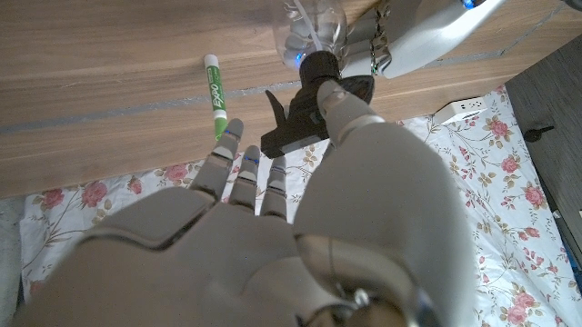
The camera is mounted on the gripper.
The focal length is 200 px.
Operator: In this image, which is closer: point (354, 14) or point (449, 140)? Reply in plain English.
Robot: Point (354, 14).
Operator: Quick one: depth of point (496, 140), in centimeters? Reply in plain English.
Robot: Roughly 75 centimetres.
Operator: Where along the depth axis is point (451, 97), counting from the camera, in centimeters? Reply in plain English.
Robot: That's 66 centimetres.
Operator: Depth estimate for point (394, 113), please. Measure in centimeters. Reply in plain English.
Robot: Point (394, 113) sits about 65 centimetres away.
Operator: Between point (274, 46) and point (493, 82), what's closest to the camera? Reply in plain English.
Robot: Should be point (274, 46).
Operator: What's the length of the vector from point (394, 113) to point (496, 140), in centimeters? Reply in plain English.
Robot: 44 centimetres
